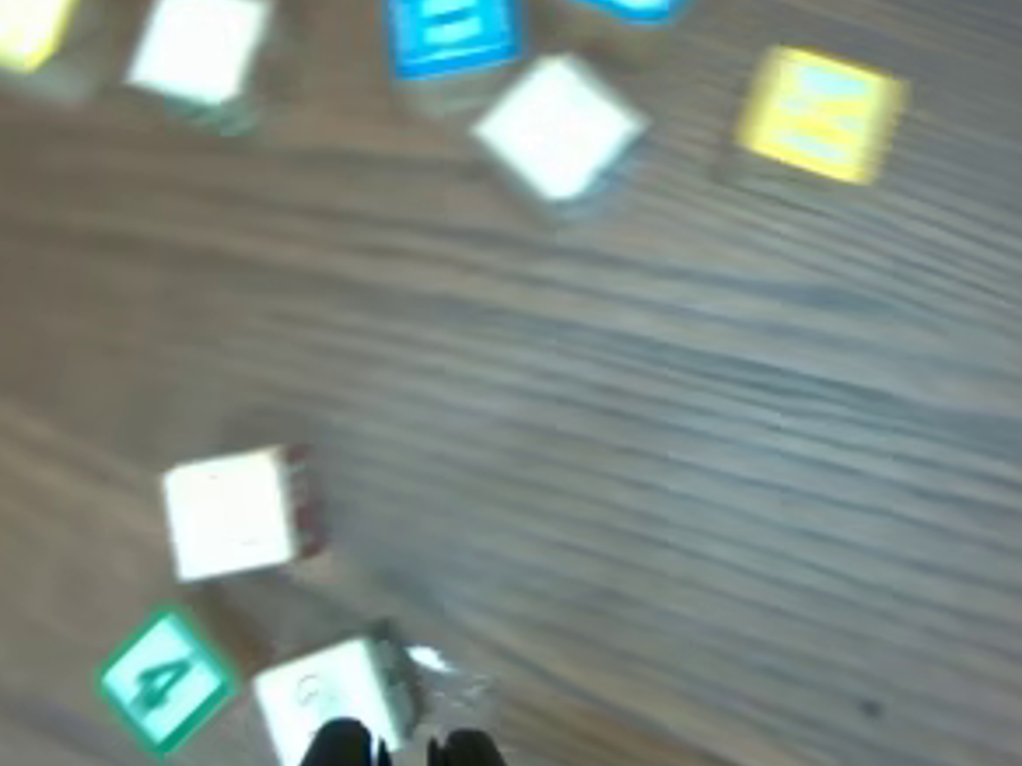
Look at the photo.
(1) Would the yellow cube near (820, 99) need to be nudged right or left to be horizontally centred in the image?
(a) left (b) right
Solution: (a)
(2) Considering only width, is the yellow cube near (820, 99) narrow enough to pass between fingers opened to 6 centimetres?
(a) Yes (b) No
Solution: (a)
